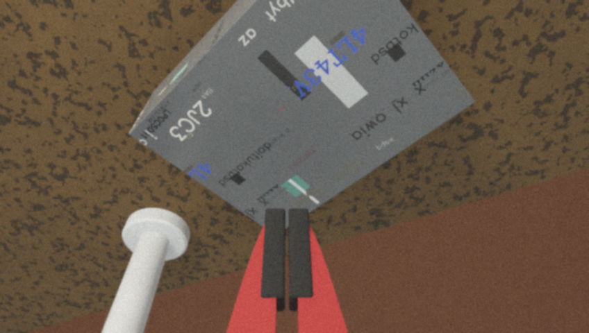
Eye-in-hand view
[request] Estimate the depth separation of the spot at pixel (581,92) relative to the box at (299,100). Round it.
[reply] The spot at pixel (581,92) is farther by 0.09 m.
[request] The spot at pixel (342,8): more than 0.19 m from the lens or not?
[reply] yes
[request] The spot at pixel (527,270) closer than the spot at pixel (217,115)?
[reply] no
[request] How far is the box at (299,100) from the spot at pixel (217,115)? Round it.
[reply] It comes to 0.07 m.
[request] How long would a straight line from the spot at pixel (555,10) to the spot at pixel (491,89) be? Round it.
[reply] Approximately 0.09 m.
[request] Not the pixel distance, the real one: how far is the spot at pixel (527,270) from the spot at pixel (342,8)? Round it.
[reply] Close to 1.95 m.
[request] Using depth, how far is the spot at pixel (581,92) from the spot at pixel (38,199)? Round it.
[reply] ~0.69 m
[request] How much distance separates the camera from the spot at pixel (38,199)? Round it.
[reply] Maybe 0.54 m.
